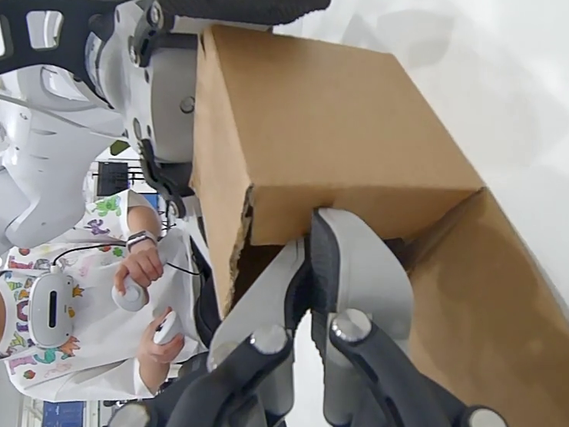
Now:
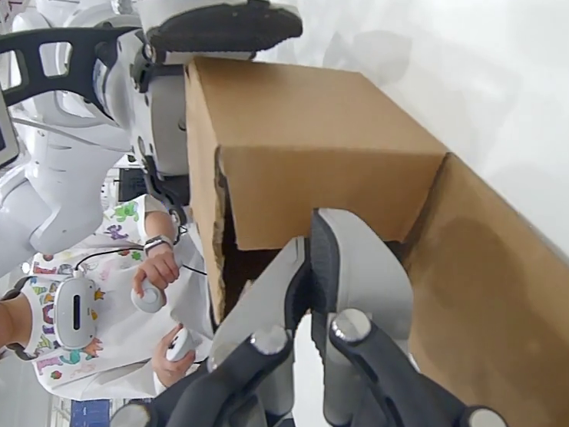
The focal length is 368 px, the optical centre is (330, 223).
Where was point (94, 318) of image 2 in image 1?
[72, 315]
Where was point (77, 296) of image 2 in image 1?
[53, 293]
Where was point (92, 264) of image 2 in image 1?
[71, 259]
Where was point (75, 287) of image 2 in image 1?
[52, 283]
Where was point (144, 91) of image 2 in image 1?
[145, 64]
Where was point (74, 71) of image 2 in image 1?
[63, 45]
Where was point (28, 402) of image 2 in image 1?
out of view
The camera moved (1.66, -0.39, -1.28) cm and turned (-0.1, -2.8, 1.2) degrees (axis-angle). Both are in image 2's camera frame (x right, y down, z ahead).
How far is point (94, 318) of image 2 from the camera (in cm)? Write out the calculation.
In image 1: (72, 315)
Lens distortion: too large to triangulate
Depth ≈ 79.4 cm
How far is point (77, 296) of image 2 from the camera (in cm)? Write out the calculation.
In image 1: (53, 293)
Lens distortion: too large to triangulate
Depth ≈ 77.0 cm
